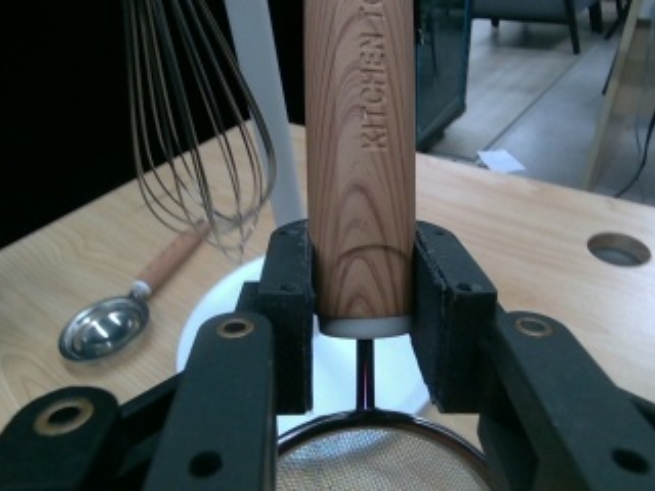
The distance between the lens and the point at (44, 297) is 43 cm.
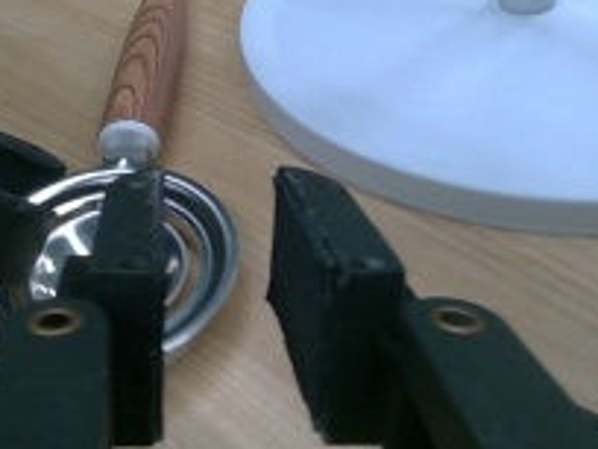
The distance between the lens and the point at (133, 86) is 21 cm.
